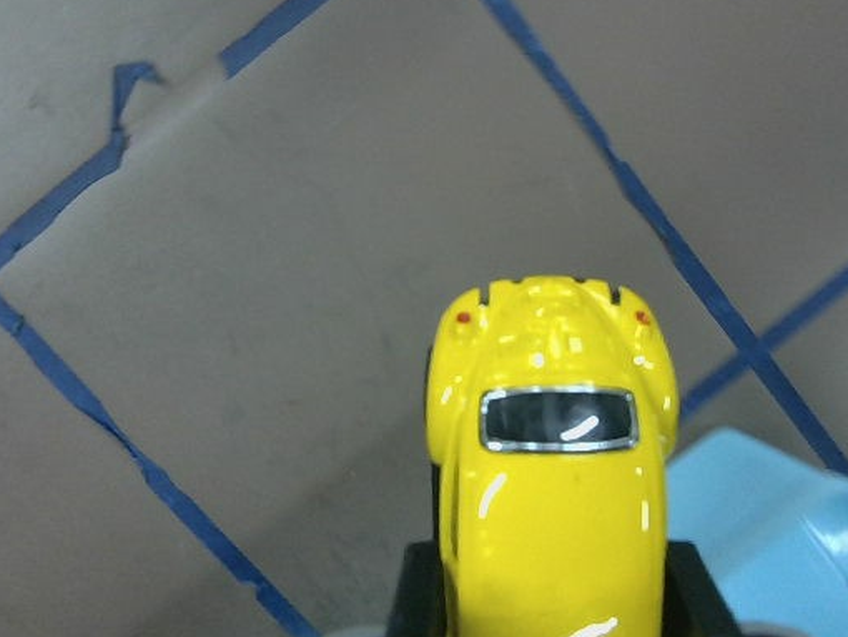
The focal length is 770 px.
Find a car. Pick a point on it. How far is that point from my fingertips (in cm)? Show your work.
Where the fingertips would meet: pixel (550, 591), depth ≈ 16.0 cm
Car: pixel (549, 370), depth ≈ 12.9 cm
Forward = object depth - fingertip depth = 12.9 - 16.0 = -3.1 cm
Right of the fingertips ≈ -0.2 cm
Down from the fingertips ≈ -4.9 cm
Total distance = sqrt(forward^2 + right^2 + down^2) = sqrt((-3.1)^2 + (-0.2)^2 + (-4.9)^2) = 5.8 cm
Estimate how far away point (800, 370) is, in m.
0.354
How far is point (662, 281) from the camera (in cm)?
34.2
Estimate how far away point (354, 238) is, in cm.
33.0
